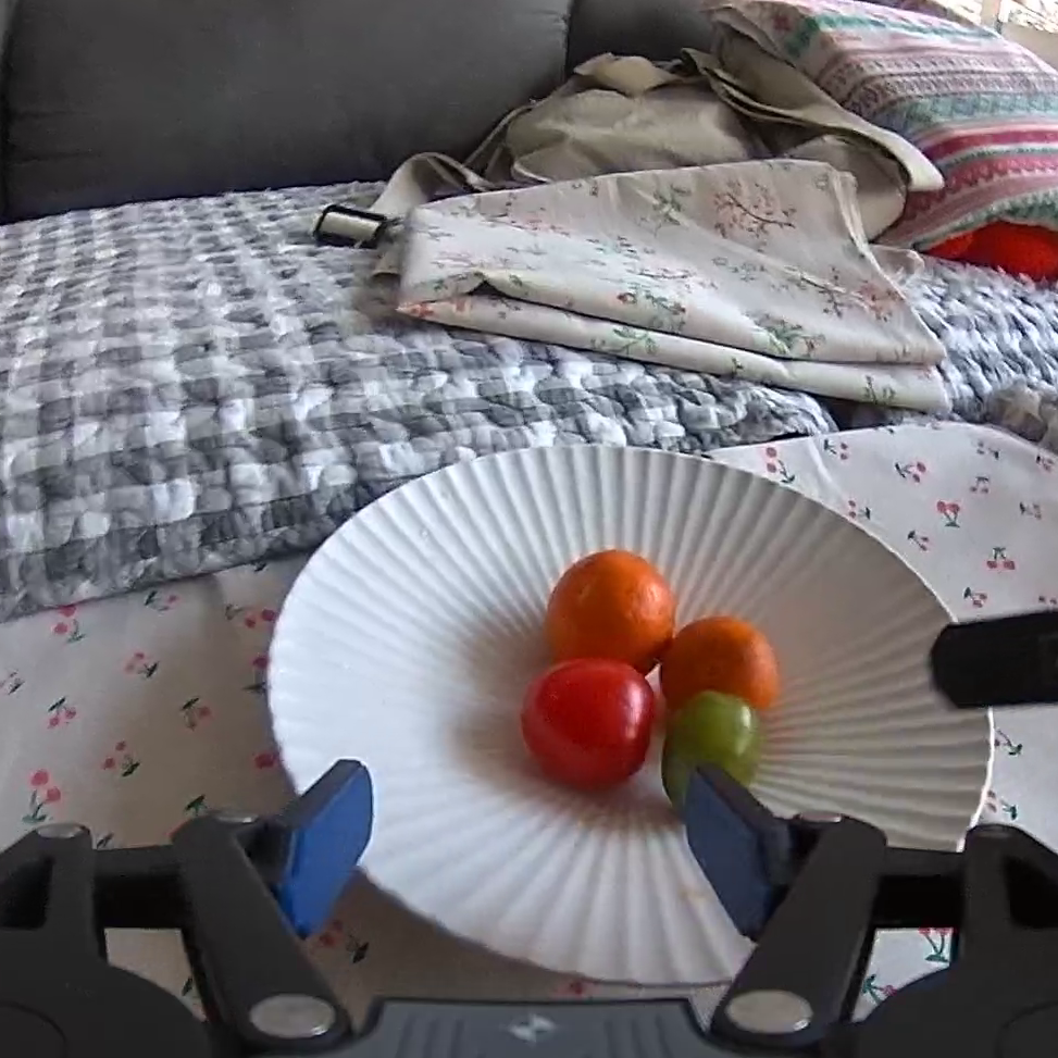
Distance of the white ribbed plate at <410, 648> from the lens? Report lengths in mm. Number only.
251
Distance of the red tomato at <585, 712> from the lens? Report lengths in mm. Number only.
221
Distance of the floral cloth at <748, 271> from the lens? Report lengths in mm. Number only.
468
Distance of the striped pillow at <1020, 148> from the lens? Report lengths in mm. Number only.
481
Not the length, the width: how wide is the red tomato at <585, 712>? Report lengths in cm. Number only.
3.6
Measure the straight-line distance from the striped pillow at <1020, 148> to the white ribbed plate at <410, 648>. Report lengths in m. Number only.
0.604
